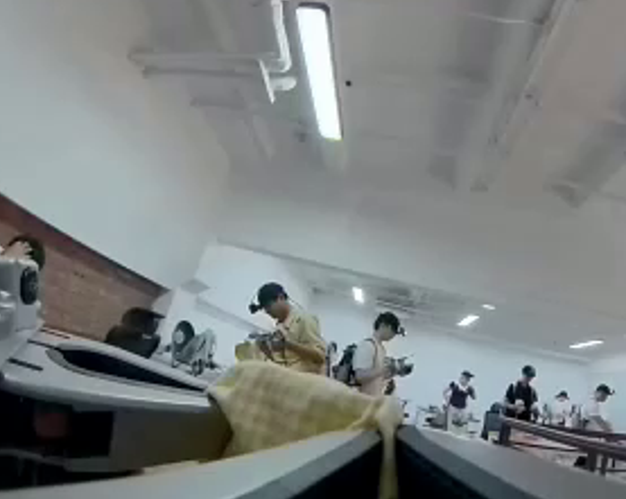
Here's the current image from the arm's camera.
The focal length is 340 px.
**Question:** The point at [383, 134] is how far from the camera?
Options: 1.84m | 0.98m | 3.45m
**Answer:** 3.45m

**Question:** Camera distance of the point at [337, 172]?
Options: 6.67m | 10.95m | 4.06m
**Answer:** 4.06m

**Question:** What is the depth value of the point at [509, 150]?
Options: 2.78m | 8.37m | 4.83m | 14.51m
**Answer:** 2.78m

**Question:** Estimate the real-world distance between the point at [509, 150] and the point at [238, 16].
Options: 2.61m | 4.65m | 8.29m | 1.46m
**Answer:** 2.61m

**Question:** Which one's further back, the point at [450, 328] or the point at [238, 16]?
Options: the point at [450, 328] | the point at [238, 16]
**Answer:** the point at [450, 328]

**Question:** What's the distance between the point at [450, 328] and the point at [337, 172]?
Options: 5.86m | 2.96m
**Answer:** 2.96m

